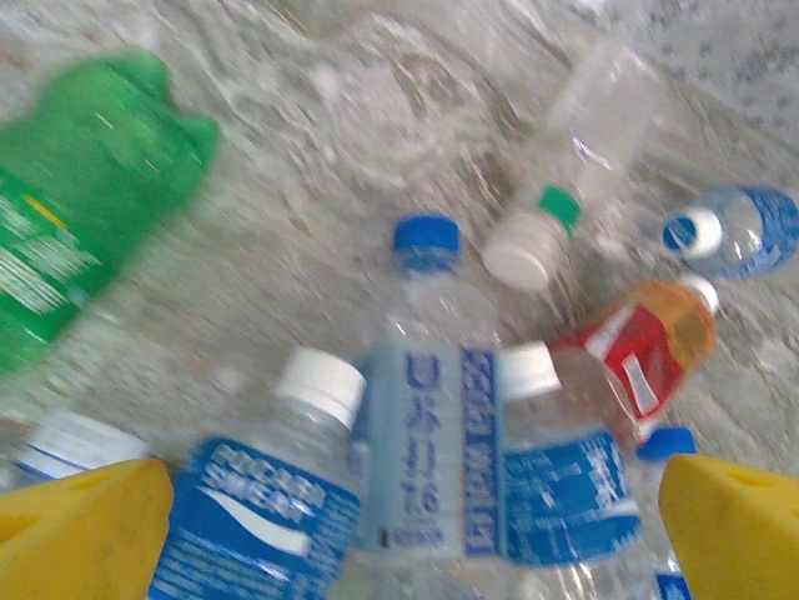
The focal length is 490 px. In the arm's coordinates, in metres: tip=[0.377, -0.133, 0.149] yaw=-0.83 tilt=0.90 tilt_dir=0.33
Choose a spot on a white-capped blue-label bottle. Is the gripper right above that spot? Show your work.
White-capped blue-label bottle: at (265, 513)
Going straight down, the gripper lands at: (312, 483)
Offset right in the image ≈ -0.014 m
Offset up in the image ≈ -0.008 m
Image right, in the arm's axes = (cos(yaw), sin(yaw)) = (cos(-0.83), sin(-0.83)) = (0.675, -0.738)
Image up, in the arm's axes = (-sin(yaw), cos(yaw)) = (0.738, 0.675)
Move = offset right × image right + offset up × image up = -0.014 × (0.675, -0.738) + (-0.008) × (0.738, 0.675) = (-0.015, 0.005) m
New position = tip + move = (0.377, -0.133) + (-0.015, 0.005) = (0.362, -0.128) m
Distance to move = √((-0.015)² + 0.005²) = 0.016 m
Lined up (within 0.02 m)? 0.016 < 0.02, so yes
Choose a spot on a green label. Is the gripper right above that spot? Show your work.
Green label: at (54, 269)
Going straight down, the gripper lands at: (312, 483)
Offset right in the image ≈ -0.082 m
Offset up in the image ≈ 0.060 m
Image right, in the arm's axes = (cos(yaw), sin(yaw)) = (cos(-0.83), sin(-0.83)) = (0.675, -0.738)
Image up, in the arm's axes = (-sin(yaw), cos(yaw)) = (0.738, 0.675)
Move = offset right × image right + offset up × image up = -0.082 × (0.675, -0.738) + 0.060 × (0.738, 0.675) = (-0.011, 0.101) m
New position = tip + move = (0.377, -0.133) + (-0.011, 0.101) = (0.366, -0.032) m
Distance to move = √((-0.011)² + 0.101²) = 0.102 m
Lined up (within 0.02 m)? 0.102 ≥ 0.02, so no
